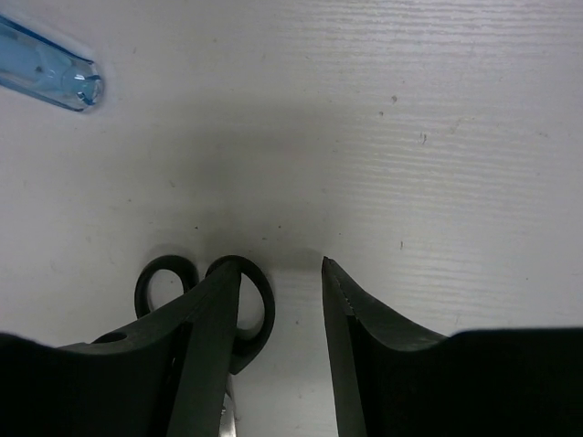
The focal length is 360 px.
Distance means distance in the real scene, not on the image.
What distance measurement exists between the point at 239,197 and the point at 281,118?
3.6 cm

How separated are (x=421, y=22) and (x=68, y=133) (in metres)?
0.14

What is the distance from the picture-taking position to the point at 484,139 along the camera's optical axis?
134 millimetres

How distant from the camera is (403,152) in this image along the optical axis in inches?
5.44

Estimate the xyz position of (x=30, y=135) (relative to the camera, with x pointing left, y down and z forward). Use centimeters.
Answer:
(10.7, -3.4, 14.7)

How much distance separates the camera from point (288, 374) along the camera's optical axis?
17.9 cm

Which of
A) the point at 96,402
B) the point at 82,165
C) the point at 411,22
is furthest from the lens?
the point at 82,165

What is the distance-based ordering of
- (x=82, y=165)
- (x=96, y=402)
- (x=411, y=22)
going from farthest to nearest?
(x=82, y=165) → (x=411, y=22) → (x=96, y=402)

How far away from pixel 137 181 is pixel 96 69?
4.4 centimetres

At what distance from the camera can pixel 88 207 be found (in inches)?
6.15

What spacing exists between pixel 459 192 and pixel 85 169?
153 millimetres

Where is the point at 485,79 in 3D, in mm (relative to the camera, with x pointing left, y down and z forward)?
(-69, -50, 127)

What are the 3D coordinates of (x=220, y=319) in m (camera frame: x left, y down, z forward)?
(0.021, 0.030, 0.107)

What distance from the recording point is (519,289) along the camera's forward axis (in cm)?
15.4

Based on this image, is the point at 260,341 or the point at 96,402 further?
the point at 260,341

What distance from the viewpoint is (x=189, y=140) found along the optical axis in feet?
0.47

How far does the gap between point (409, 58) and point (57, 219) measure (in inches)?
6.30

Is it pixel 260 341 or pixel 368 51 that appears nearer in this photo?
pixel 368 51

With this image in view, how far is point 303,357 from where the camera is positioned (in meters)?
0.17

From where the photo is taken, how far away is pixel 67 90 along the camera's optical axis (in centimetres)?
13.0

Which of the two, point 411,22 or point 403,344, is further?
point 411,22

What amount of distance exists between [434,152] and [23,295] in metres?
0.20

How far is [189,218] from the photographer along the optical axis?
154 millimetres
